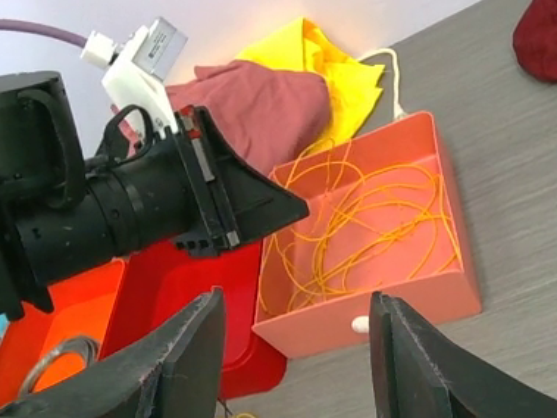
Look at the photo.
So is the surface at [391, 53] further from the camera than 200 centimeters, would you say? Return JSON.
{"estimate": false}
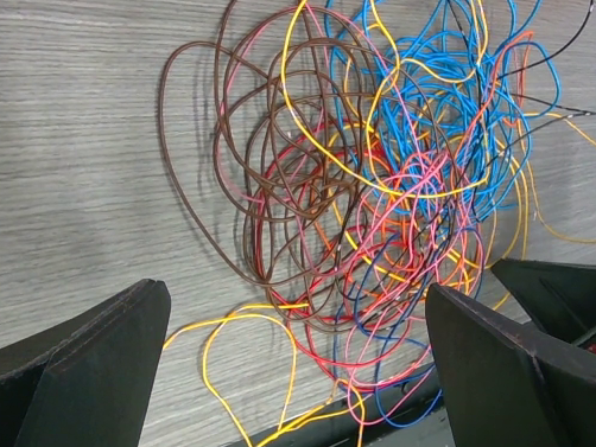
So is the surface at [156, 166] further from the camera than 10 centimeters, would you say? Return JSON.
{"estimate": true}
